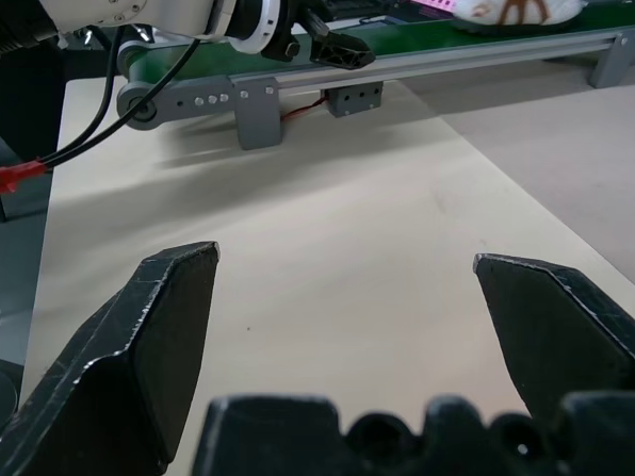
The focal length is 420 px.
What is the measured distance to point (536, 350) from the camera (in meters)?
0.08

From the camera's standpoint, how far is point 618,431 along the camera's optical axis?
0.05 meters

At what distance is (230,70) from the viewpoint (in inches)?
14.08

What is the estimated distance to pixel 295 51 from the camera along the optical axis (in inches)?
13.33

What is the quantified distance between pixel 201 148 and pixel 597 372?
37.7 cm

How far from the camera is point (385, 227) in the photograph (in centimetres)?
31.7

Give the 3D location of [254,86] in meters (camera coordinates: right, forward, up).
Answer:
(-0.053, 0.352, 0.127)

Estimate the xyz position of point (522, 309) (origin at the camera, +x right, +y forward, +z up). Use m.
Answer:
(0.041, 0.084, -0.014)

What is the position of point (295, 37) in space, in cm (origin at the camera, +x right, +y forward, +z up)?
(-1.7, 33.4, 16.0)

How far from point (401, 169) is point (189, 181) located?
0.604 feet

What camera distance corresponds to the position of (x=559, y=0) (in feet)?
1.47

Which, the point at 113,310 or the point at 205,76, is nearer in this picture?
the point at 113,310

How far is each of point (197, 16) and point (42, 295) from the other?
20.7 cm

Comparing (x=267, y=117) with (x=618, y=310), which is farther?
(x=267, y=117)

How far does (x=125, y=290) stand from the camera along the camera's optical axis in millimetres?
69

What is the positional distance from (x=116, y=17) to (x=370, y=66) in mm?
216

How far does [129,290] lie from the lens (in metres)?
0.07

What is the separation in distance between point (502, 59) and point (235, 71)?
0.909 ft

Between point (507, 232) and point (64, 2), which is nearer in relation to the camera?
point (64, 2)

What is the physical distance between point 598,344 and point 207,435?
0.06 m

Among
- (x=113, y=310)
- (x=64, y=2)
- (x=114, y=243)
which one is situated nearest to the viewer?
(x=113, y=310)

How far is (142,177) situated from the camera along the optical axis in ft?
1.18

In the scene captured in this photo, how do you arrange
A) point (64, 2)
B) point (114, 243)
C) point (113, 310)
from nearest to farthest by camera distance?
1. point (113, 310)
2. point (64, 2)
3. point (114, 243)
